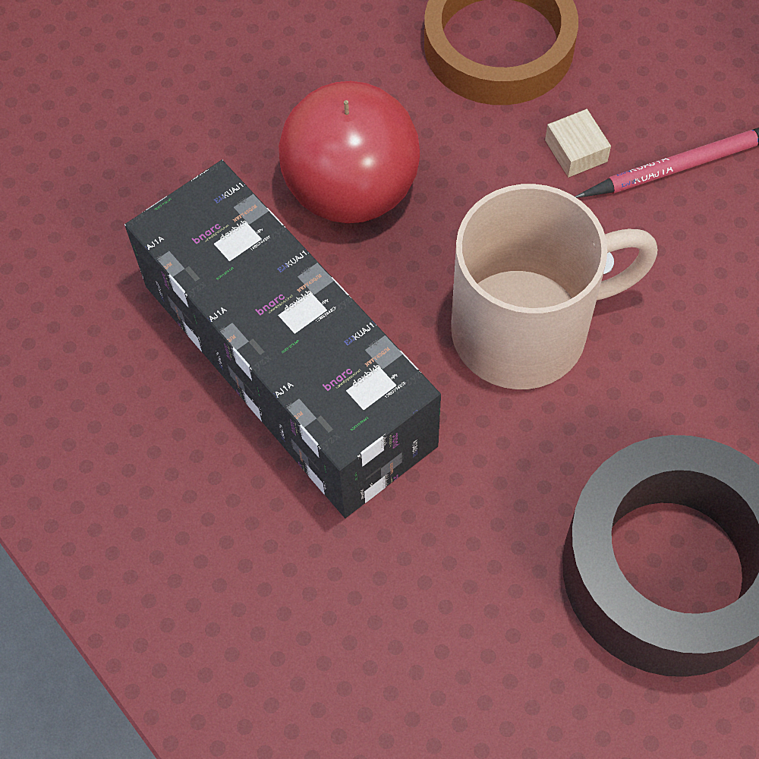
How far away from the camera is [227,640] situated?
716 mm

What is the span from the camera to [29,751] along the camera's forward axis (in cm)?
134.5

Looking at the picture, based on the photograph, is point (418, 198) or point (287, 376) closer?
point (287, 376)

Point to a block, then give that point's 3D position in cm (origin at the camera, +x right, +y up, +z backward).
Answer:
[577, 143], at (12.1, 14.4, -82.8)

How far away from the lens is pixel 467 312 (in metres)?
0.73

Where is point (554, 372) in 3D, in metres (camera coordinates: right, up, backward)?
(0.098, 0.004, -0.766)

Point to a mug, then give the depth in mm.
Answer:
[533,270], 803 mm

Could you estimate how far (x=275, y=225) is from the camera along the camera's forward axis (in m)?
0.74

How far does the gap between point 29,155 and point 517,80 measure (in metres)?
0.31

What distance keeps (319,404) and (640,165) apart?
0.921 ft

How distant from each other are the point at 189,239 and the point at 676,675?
346 millimetres

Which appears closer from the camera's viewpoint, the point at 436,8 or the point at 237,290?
the point at 237,290

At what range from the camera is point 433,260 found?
0.81 metres

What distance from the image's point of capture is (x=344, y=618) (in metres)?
0.72

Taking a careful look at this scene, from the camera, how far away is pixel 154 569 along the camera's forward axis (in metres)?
0.73

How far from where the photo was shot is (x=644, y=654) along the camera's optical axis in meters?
0.68

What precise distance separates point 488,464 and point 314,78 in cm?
28.7

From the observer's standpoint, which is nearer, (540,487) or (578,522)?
(578,522)

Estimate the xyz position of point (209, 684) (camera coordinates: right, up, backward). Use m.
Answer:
(-0.088, -0.159, -0.706)
